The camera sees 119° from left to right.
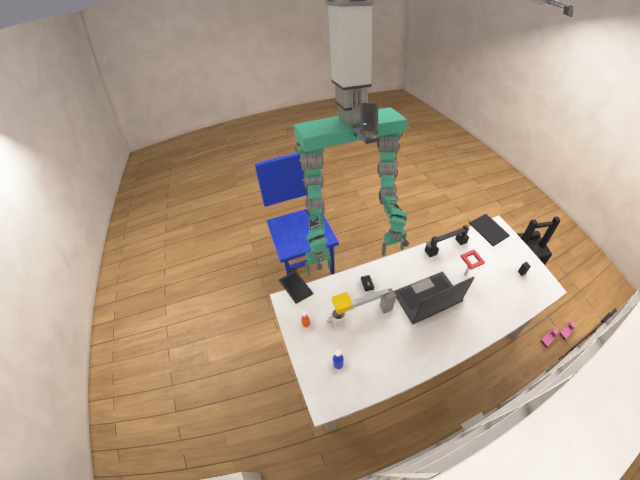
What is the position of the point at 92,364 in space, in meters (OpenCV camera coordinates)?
(-2.198, 1.203, 2.239)

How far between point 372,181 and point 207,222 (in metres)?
2.09

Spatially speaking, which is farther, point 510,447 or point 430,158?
point 430,158

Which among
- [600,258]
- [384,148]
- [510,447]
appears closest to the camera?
[510,447]

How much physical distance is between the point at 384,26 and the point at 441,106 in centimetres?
199.3

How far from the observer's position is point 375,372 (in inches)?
59.03

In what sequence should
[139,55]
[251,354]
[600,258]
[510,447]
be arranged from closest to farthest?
[510,447]
[251,354]
[600,258]
[139,55]

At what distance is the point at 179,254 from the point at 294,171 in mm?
1685

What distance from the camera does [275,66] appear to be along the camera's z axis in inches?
197.18

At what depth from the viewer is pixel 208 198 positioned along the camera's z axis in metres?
3.79

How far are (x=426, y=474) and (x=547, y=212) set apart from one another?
393.1 centimetres

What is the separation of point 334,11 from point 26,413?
305.2 cm

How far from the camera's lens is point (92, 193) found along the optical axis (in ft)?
10.76

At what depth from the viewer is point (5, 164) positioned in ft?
5.19

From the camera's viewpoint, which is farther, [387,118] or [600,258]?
[600,258]

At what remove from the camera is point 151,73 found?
424.1cm

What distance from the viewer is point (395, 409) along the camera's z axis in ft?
6.50

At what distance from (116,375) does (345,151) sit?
13.089 feet

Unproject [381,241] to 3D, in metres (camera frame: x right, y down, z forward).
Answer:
(0.630, 0.015, 3.115)

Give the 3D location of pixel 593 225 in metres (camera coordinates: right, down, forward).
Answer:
(3.486, -0.185, 2.835)

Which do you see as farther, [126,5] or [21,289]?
[126,5]

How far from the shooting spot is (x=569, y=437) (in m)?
0.48

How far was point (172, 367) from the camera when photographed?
7.448 feet
